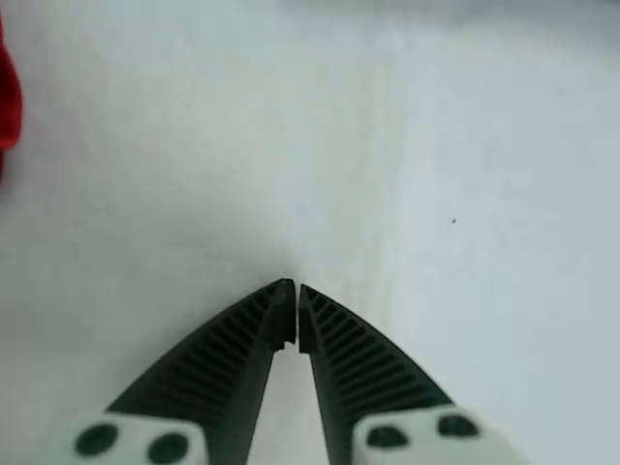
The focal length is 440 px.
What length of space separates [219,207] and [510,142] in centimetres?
10.0

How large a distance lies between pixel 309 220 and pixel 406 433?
0.253 feet

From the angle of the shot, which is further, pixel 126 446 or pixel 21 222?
pixel 21 222

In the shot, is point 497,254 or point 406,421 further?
point 497,254

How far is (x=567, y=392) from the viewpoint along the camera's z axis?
0.175 m

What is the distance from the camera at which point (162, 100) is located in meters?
0.121

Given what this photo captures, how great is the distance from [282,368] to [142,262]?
0.189 feet

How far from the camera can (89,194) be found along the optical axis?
0.121 m

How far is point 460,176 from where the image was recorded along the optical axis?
0.149m

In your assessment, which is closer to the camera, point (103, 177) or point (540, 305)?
point (103, 177)

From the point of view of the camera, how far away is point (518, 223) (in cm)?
15.8

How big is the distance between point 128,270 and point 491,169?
122mm

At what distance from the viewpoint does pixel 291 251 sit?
14.0 cm

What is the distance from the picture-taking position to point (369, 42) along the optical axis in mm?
133

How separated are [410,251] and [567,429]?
10.6 centimetres

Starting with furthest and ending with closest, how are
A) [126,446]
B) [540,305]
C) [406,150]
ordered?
[540,305], [406,150], [126,446]

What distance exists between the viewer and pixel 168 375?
0.091 m

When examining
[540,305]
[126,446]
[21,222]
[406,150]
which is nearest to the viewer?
[126,446]

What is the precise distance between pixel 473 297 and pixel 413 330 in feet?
0.084

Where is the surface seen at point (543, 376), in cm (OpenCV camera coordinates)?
(8.8, 5.6, 17.1)

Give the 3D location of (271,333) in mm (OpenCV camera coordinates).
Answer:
(-12, 26, 112)

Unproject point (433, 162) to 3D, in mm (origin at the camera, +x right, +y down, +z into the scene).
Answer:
(38, -24, 145)

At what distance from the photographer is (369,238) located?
0.145 m
